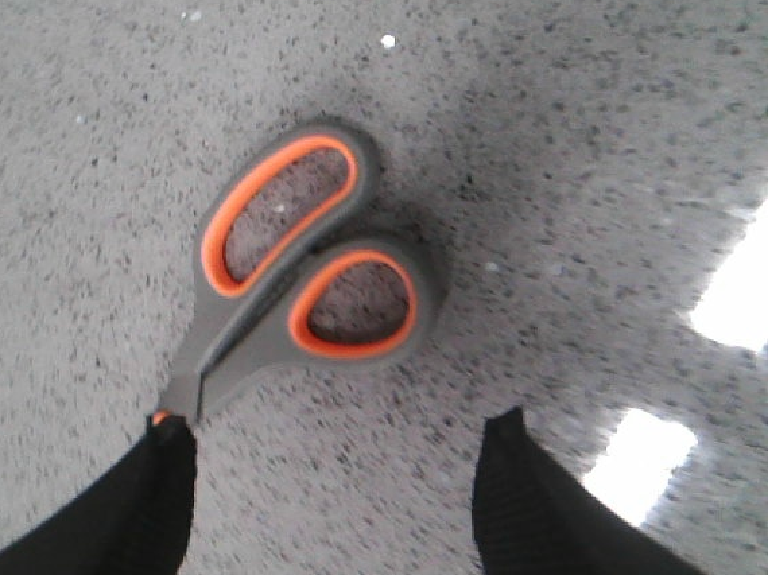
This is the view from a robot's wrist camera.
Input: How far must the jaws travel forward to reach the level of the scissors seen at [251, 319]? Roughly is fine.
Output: 94 mm
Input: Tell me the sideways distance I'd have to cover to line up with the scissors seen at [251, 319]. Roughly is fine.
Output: Left 26 mm
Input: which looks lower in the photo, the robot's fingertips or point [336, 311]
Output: The robot's fingertips
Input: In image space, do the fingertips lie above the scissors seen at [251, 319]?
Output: No
